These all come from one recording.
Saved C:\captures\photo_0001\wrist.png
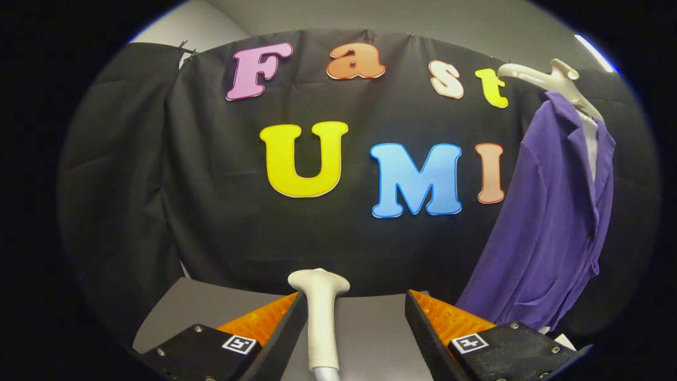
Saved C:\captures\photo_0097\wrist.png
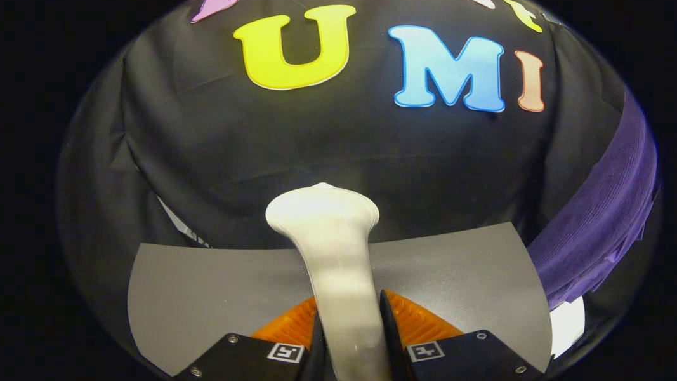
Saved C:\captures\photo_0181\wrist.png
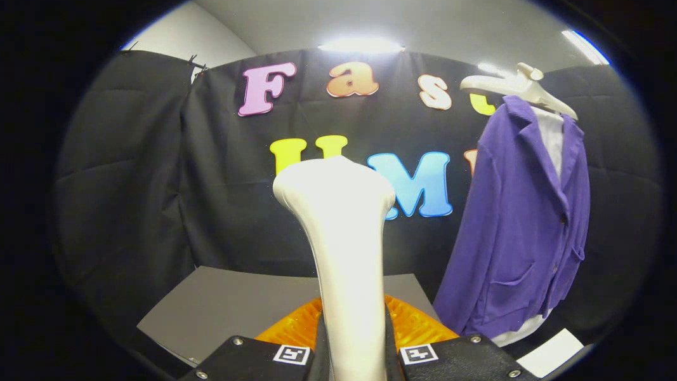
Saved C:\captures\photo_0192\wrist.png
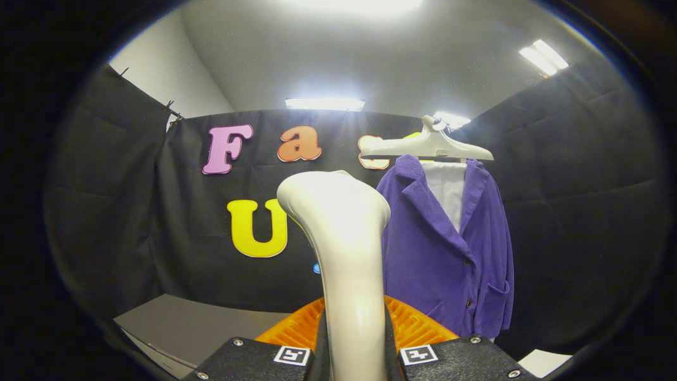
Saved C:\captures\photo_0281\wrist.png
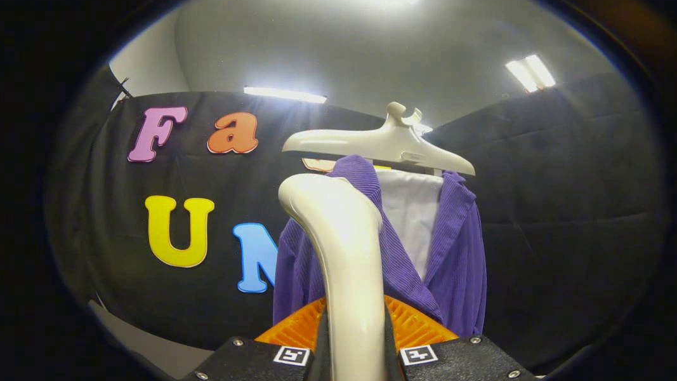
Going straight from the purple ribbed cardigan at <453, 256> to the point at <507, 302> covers 60.2cm.
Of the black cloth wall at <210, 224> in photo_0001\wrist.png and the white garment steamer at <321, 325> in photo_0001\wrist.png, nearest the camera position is the white garment steamer.
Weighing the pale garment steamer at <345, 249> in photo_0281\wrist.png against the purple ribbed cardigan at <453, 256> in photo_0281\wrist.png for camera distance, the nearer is the pale garment steamer.
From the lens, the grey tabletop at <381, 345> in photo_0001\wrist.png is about 20.8cm away.
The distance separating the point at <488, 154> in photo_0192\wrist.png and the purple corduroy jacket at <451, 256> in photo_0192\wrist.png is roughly 37.3cm.
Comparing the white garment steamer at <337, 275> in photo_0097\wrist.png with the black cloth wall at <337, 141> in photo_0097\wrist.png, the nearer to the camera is the white garment steamer.
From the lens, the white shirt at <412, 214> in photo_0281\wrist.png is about 29.1cm away.
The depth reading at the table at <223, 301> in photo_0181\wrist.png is 30.8cm.
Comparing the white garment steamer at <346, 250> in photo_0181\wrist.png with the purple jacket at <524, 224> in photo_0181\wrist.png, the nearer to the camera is the white garment steamer.
